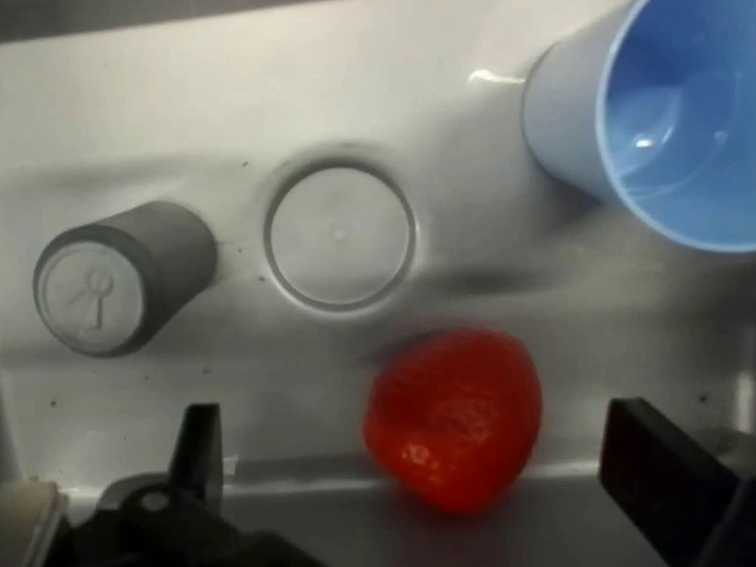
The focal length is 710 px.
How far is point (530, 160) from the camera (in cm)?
18.4
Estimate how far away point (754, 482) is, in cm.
12.2
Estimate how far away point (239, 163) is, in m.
0.191
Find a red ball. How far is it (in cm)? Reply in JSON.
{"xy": [455, 419], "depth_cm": 17.0}
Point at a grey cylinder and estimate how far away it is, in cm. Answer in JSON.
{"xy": [122, 281], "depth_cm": 14.3}
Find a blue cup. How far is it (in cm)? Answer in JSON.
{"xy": [730, 126], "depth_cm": 14.9}
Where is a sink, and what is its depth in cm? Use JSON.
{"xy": [103, 416], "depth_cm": 21.4}
